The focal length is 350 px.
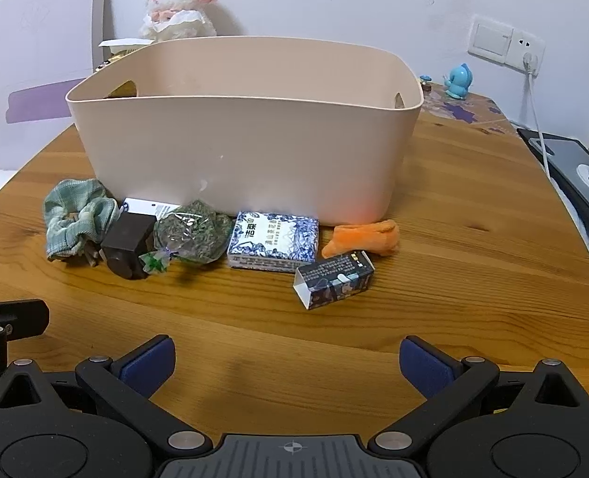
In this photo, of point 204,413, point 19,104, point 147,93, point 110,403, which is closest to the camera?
point 110,403

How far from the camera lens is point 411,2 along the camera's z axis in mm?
540

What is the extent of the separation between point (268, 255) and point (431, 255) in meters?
0.139

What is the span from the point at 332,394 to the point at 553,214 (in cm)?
35.2

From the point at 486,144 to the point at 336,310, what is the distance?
38.3 centimetres

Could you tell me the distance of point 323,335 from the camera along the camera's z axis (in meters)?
0.224

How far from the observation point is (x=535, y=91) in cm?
59.2

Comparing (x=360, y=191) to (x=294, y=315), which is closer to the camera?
(x=294, y=315)

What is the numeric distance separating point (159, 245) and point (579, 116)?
90.2 cm

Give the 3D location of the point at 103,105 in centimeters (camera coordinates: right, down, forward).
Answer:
(-14.3, -10.2, 22.2)

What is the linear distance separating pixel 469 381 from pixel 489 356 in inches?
6.81

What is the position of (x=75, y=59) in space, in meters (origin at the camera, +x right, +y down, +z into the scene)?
(-0.493, -0.416, 0.607)

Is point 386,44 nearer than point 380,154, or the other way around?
point 380,154

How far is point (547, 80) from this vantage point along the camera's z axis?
22.23 inches

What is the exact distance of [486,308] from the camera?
0.243 meters

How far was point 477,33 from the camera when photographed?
0.544 m

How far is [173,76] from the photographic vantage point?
38.9cm

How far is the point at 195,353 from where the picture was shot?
0.210m

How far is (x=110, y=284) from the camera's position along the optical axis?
24.6 cm

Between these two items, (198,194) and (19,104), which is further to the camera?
(19,104)

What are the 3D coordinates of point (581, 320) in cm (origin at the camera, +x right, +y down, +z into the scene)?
(26.0, 6.9, 23.2)

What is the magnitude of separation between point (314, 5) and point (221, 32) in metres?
0.203

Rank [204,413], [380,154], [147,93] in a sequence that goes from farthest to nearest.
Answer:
[147,93], [380,154], [204,413]
